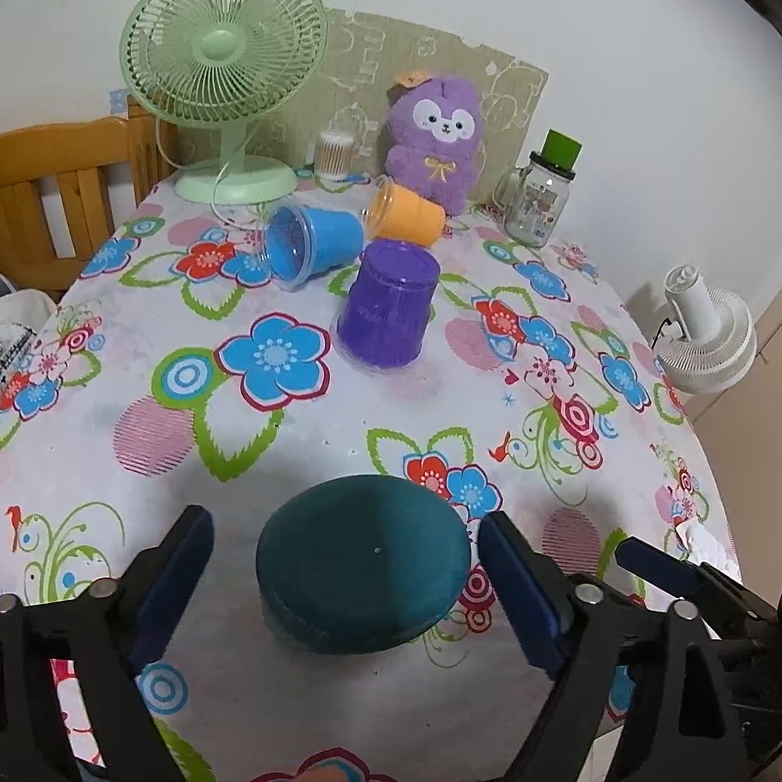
> Select right or left: where is the green lid @ <562, 149> relative to the purple cup @ <385, 313> in the photo?
[A] left [B] right
[B]
> Across the image, toward the purple plush toy @ <437, 127>, which way does the green lid @ <562, 149> need to go? Left or right?
[A] right [B] left
[B]
> With the gripper camera view in mind, would the purple cup @ <385, 313> be wider than 3 cm?
[A] Yes [B] No
[A]
> The purple cup @ <385, 313> is staying where it is; to get the green lid @ <562, 149> there, must it go farther from the camera or closer to it?
[A] closer [B] farther
[A]
> Does the purple cup @ <385, 313> have to move farther from or closer to the camera to get to the purple plush toy @ <437, 127>?
[A] farther [B] closer
[A]
> The direction from the purple plush toy @ <437, 127> to the purple cup @ <385, 313> in the image: down or up?
[A] down [B] up
[A]
> Vertically in the frame, which direction is the green lid @ <562, 149> from the purple cup @ <385, 313>: down or up?
[A] down [B] up
[B]
